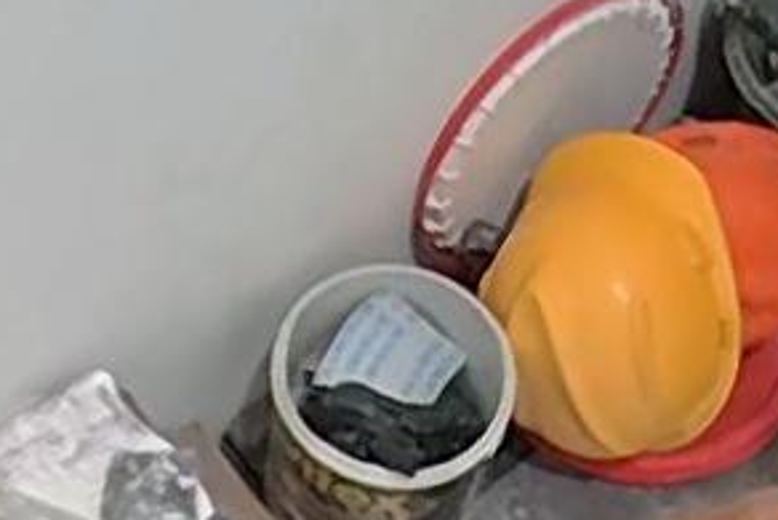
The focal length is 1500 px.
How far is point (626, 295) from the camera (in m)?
1.168
